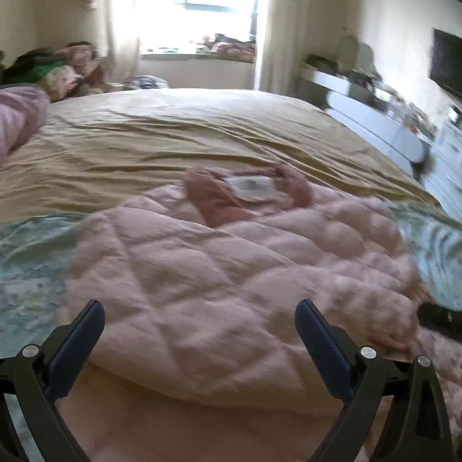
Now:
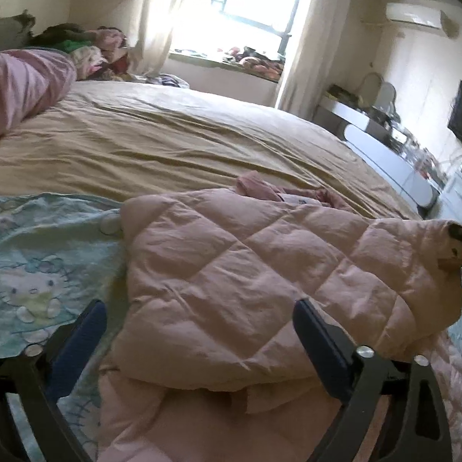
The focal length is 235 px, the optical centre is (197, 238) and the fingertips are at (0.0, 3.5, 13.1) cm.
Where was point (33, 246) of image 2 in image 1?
[27, 260]
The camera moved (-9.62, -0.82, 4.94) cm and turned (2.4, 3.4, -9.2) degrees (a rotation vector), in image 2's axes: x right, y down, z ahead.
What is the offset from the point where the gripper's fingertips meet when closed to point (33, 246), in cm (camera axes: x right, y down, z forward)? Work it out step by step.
Match in image 1: (27, 260)
Lens distortion: too large to triangulate
Depth by eye ~ 24.3 cm
Right of the camera ~ -20.7 cm
Down from the camera ~ 1.0 cm
Offset = (right, down, depth) - fingertips = (-20.7, 1.0, 24.3) - (0.0, 3.5, 13.1) = (-20.7, -2.5, 11.2) cm
If I closed now, would that point be between the fingertips? no
